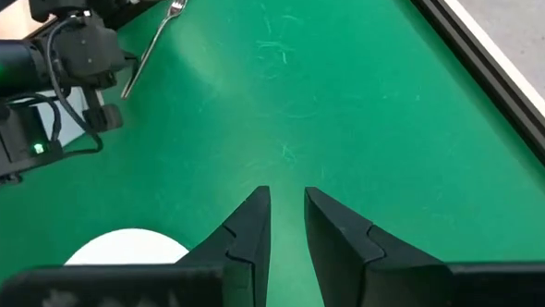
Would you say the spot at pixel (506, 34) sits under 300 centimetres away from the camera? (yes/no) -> Yes
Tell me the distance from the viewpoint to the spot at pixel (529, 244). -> ~30.6 centimetres
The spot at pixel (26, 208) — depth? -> ~43.6 centimetres
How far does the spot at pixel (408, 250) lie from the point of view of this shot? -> ~6.6 centimetres
